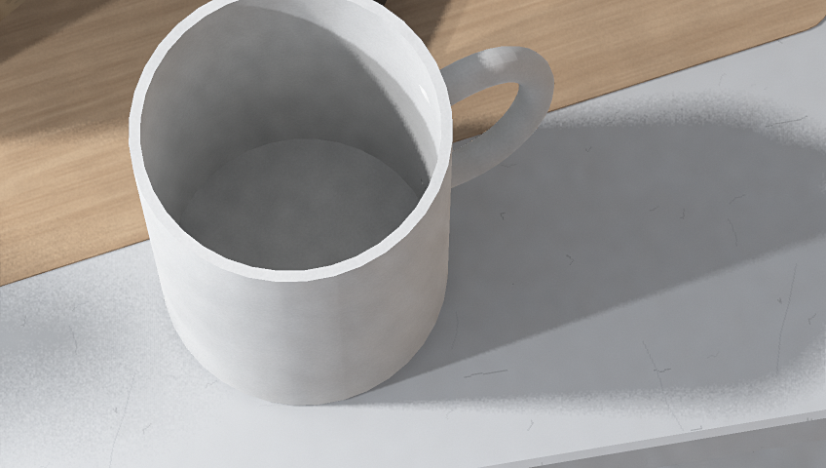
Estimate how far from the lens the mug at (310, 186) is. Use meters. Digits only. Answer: 0.899
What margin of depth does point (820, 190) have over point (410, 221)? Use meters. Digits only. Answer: 0.123
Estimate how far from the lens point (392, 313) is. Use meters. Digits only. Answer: 0.829
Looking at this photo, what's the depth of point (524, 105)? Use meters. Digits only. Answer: 0.851
